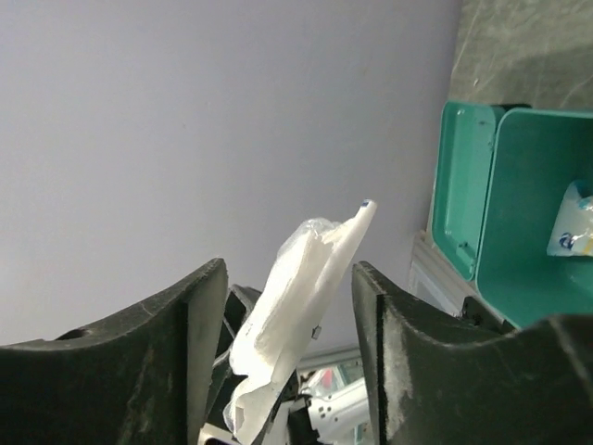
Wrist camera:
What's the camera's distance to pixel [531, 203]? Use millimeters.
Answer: Maybe 404 millimeters.
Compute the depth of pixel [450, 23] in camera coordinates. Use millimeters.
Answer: Estimated at 605 millimeters.
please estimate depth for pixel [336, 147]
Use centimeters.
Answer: Pixel [336, 147] sits about 66.2 centimeters away.
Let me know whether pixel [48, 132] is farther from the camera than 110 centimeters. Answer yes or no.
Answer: No.
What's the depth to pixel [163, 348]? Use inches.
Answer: Maybe 3.2 inches.
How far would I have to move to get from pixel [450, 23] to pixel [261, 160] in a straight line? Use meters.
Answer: 0.393 meters or so.
